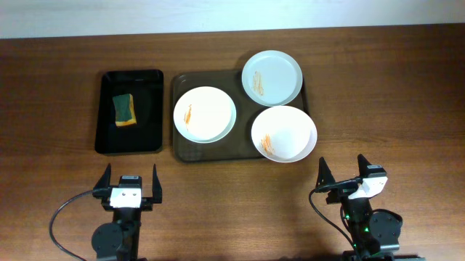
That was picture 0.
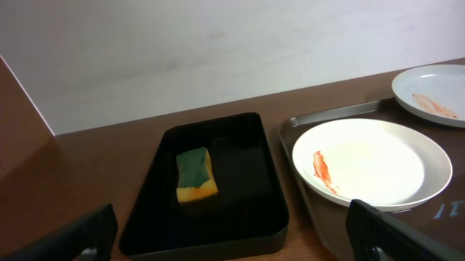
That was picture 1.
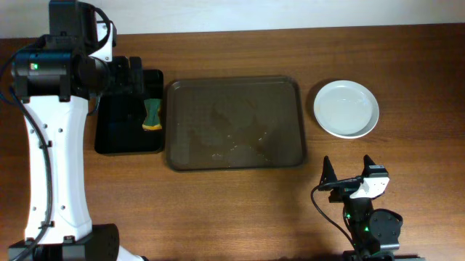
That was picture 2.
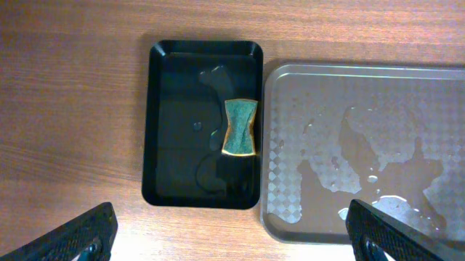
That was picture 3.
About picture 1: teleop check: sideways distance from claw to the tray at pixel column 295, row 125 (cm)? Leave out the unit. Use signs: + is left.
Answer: -12
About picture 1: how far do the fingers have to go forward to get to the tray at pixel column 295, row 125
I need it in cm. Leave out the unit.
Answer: 34
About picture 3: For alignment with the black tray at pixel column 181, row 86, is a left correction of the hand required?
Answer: Yes.
